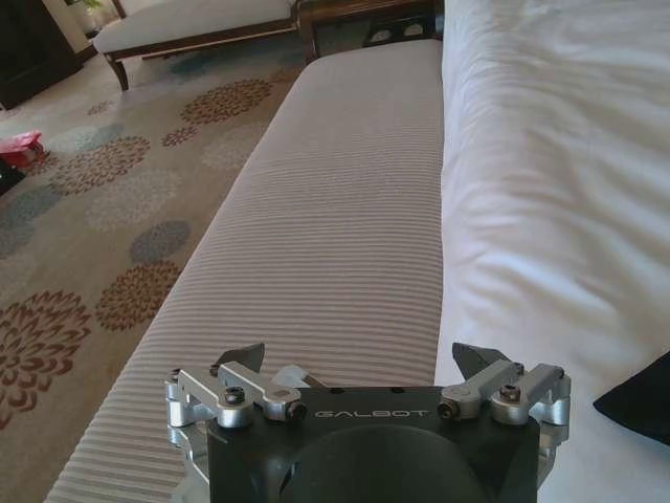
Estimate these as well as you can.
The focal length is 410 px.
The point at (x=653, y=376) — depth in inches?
9.5 inches
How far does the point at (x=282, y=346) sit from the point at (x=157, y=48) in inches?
99.4 inches
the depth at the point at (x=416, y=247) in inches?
24.3 inches
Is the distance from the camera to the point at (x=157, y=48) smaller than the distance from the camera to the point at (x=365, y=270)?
nope
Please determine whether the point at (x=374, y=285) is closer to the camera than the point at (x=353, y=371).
nope
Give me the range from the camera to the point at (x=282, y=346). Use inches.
20.8 inches
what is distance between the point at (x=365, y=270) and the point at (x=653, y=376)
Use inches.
15.3 inches
